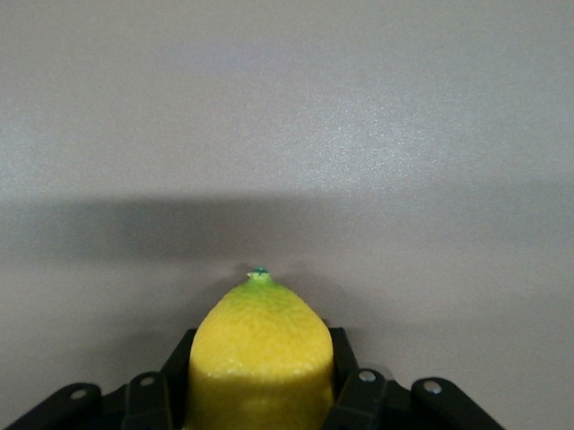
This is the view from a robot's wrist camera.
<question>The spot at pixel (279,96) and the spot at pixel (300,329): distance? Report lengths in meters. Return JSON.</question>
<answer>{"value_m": 0.097}</answer>
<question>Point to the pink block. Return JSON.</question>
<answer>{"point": null}</answer>
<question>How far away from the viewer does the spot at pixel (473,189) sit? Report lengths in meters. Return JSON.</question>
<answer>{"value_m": 0.157}</answer>
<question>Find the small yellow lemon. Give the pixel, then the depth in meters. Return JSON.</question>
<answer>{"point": [258, 359], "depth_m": 0.110}</answer>
